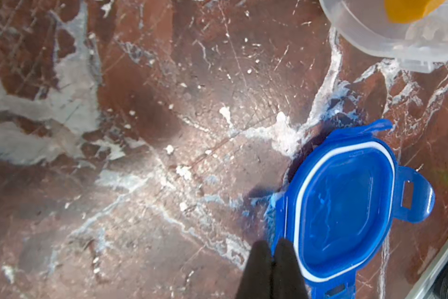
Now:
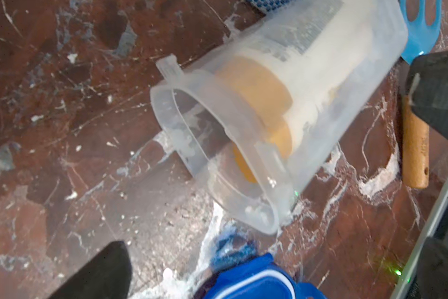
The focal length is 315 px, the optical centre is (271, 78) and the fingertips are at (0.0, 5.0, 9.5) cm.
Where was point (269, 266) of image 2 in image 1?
[376, 137]
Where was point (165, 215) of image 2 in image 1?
[285, 52]
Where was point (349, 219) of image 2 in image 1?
out of view
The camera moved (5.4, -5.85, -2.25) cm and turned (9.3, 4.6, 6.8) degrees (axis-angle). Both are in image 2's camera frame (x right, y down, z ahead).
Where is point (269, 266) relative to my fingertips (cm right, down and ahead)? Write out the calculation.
Same point in image 1: (376, 137)
Lens distortion: small
Without the rotation = (376, 137) rotated by (-9.3, -4.6, -6.8) degrees = (362, 178)
Parallax in x = 362 - 269 = 93 px
Pixels from centre = 362 - 271 = 91 px
Depth = (focal length * move right - pixels from centre * move ahead) / parallax = (315 * 5.4 - 91 * (-2.25)) / 93 = (1701 - (-204.75)) / 93 = 1905.75 / 93 = 20.5 cm
Right of the camera: about -0.1 cm
Down from the camera: about 11.5 cm
From the fingertips = (right, down, depth) - fingertips = (-0.1, 11.5, 20.5) - (0.0, 5.0, 9.5) = (-0.1, 6.5, 11.0) cm
Between the fingers? no
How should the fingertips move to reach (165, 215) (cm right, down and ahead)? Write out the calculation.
Same point in image 1: (285, 52)
Lens distortion: small, but non-square pixels can throw off triangulation
Depth by eye: about 17.6 cm
Right of the camera: about -5.9 cm
Down from the camera: about 7.1 cm
From the fingertips = (right, down, depth) - fingertips = (-5.9, 7.1, 17.6) - (0.0, 5.0, 9.5) = (-5.9, 2.1, 8.1) cm
Between the fingers? no
